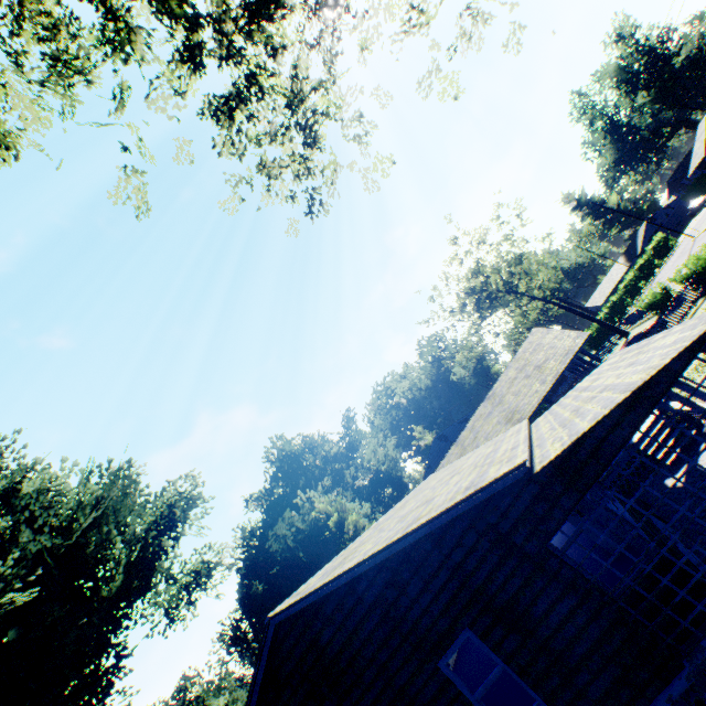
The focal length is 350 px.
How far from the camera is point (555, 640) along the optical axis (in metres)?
6.14

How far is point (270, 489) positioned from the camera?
4981cm

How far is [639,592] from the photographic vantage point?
6.12m

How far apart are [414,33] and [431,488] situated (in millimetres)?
13622

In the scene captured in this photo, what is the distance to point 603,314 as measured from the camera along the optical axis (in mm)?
57375

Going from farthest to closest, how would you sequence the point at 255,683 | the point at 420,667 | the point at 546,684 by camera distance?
the point at 255,683
the point at 420,667
the point at 546,684

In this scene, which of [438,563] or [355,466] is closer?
[438,563]

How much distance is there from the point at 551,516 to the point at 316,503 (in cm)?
3681

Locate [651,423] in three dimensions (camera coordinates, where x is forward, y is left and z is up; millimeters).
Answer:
(13688, -11570, -2716)

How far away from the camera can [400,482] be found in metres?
51.3

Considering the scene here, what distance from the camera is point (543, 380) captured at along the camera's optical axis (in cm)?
1564

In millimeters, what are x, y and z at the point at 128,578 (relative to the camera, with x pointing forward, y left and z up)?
(26438, 16813, -16895)

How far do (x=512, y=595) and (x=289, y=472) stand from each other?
4935 cm

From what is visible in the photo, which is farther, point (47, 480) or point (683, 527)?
point (47, 480)

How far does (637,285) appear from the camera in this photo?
56.0 meters

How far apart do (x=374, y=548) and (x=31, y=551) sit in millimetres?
29372

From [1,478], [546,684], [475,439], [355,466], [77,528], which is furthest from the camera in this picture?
[355,466]

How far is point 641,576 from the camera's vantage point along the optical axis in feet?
18.9

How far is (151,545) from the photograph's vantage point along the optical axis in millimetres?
28516

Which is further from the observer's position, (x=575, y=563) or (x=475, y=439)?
(x=475, y=439)

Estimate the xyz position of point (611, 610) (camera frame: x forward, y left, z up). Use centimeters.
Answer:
(584, -428, -426)

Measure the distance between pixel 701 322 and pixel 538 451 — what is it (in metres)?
3.59

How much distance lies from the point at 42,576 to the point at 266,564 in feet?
84.1
